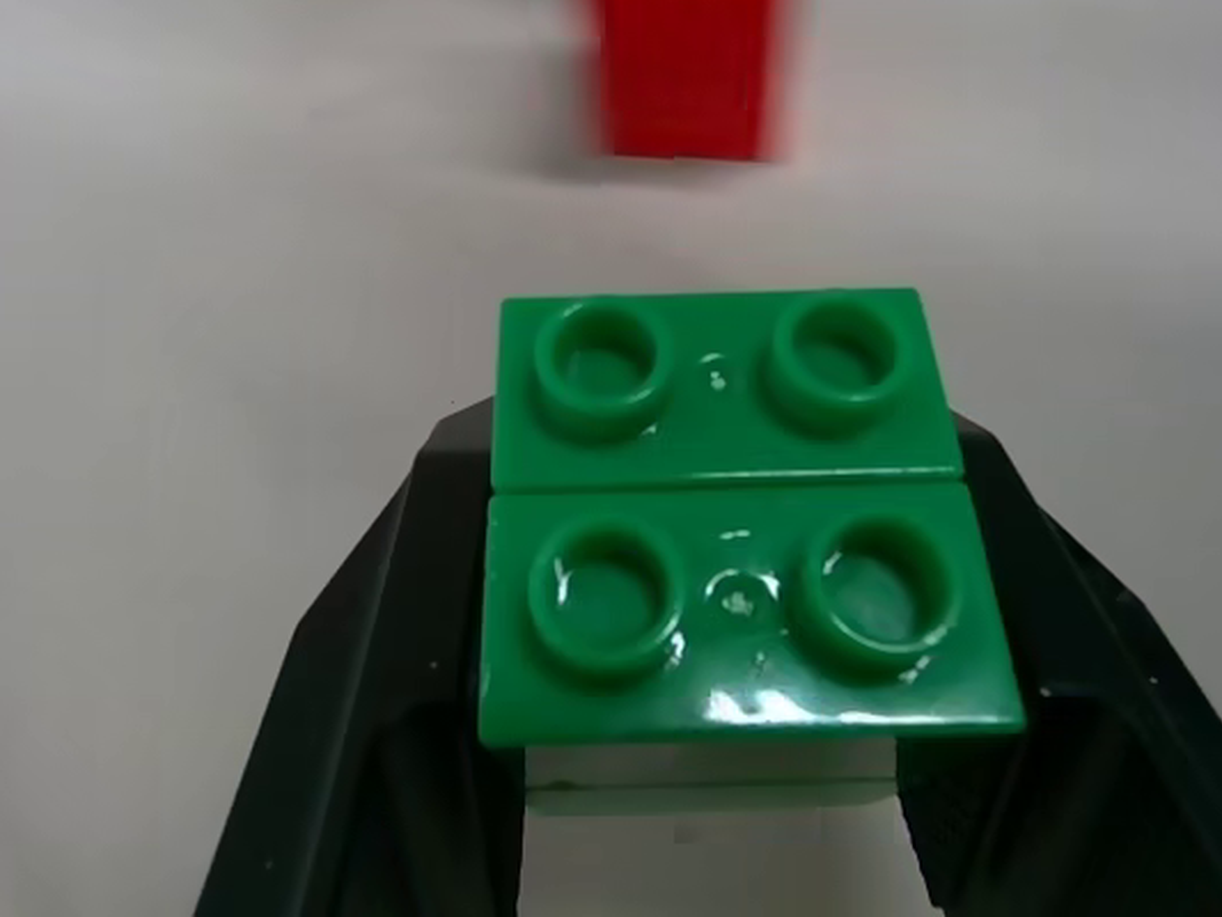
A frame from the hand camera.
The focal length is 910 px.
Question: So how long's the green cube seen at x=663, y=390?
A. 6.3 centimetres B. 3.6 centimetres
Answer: B

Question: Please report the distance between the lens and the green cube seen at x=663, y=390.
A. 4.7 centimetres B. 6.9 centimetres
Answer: B

